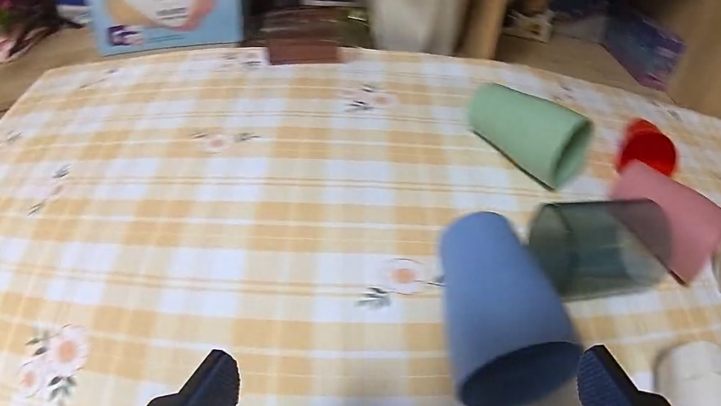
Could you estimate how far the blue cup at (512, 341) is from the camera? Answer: 18 centimetres
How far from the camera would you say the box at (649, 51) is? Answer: 63 centimetres
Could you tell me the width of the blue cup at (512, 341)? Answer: 6 centimetres
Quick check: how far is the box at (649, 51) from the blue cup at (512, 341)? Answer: 71 centimetres
